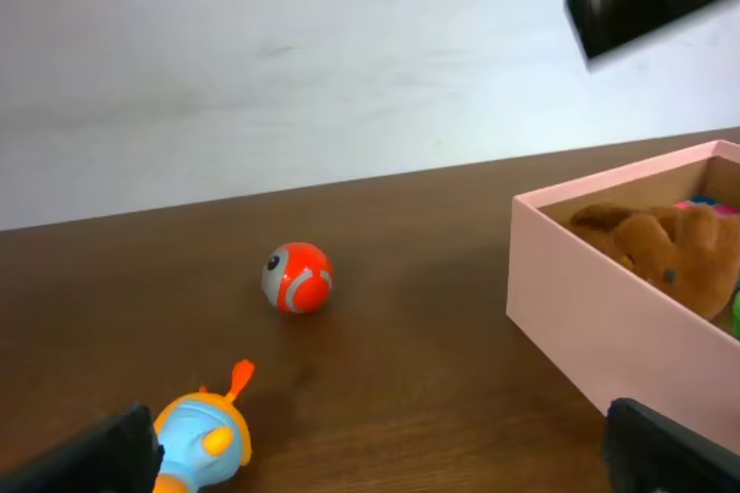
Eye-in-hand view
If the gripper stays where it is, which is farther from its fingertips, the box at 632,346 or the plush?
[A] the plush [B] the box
[A] the plush
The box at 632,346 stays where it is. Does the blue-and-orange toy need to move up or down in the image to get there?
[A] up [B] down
[A] up
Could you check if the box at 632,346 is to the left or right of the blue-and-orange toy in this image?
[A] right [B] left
[A] right
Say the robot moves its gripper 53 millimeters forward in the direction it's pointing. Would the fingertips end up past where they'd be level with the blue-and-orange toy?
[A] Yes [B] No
[B] No
